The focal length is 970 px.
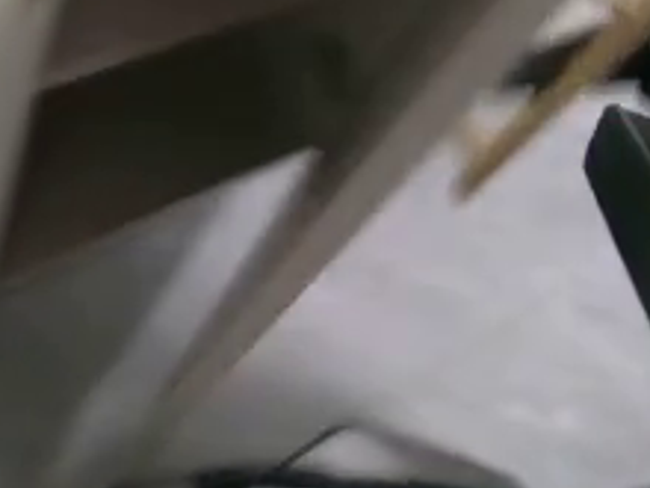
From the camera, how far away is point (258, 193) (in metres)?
1.085

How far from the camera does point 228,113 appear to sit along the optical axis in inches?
36.06

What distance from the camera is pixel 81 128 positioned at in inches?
32.74

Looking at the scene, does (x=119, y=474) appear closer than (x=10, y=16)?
No

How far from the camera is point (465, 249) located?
1.186 m

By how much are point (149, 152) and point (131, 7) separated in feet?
1.002

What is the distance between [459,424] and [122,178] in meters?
0.462

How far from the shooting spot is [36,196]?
785 millimetres

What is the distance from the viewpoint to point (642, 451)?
1.159 meters

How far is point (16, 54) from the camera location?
0.473 metres

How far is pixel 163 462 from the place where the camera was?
2.959ft

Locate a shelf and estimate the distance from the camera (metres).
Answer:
(202, 19), 0.587 metres

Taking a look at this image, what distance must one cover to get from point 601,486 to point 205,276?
19.07 inches

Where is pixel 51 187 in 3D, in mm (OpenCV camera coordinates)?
(-233, -47, 795)

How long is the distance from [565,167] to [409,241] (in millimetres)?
285

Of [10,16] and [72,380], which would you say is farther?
[72,380]

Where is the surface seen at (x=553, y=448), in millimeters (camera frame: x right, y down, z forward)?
(240, 219, 1106)

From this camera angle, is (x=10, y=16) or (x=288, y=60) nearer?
(x=10, y=16)
